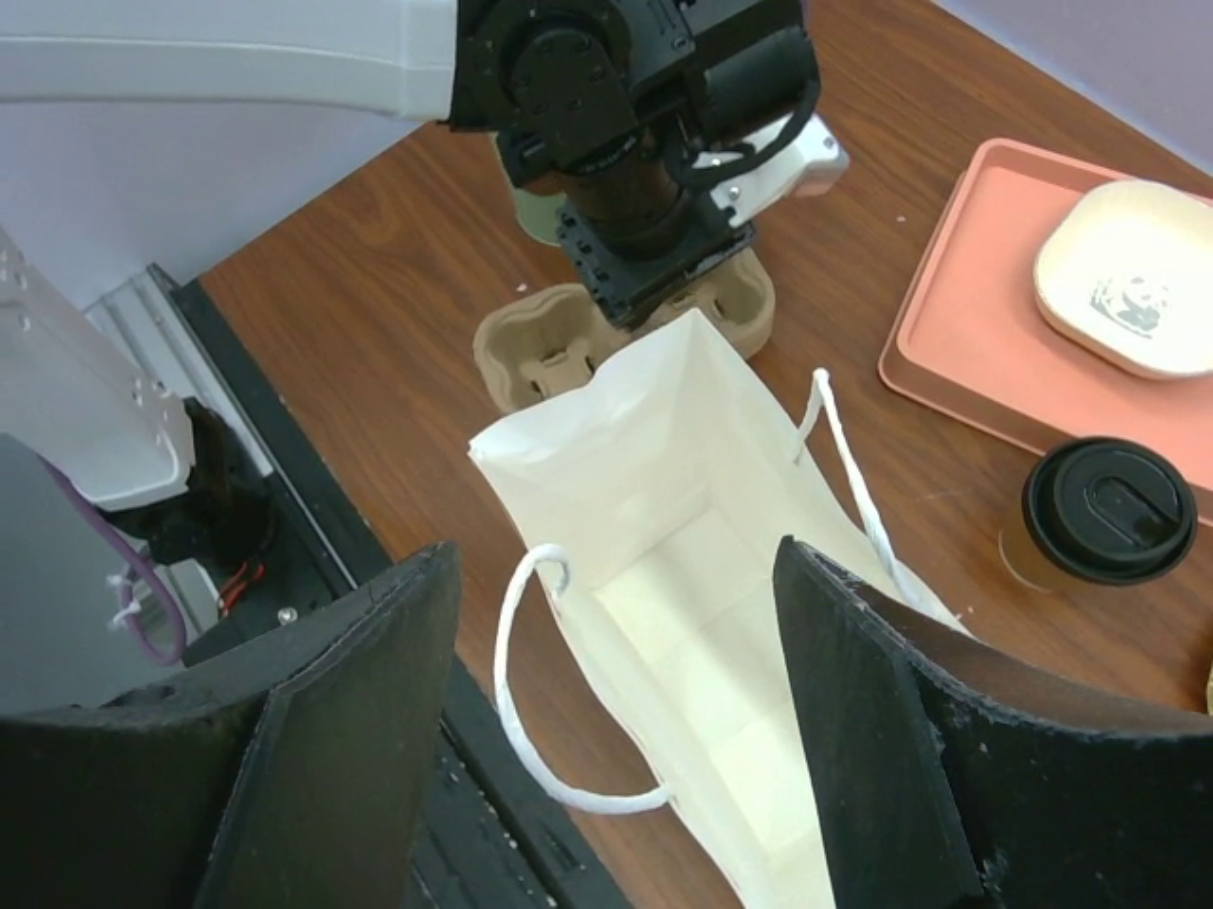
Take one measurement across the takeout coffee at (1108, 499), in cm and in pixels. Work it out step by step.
Real span ≈ 8.4 cm
Edges: (1108, 438), (1108, 584)
Span in the image = 584 − 438 = 146 px
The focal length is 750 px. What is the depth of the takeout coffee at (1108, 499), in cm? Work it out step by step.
Distance from the camera = focal length × real span ÷ span in the image = 750 × 8.4 ÷ 146 = 43.2 cm
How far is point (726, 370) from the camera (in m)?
0.304
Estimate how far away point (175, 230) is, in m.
0.675
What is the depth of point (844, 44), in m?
0.695
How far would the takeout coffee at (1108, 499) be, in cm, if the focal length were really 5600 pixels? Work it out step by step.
Distance from the camera = focal length × real span ÷ span in the image = 5600 × 8.4 ÷ 146 = 322.2 cm
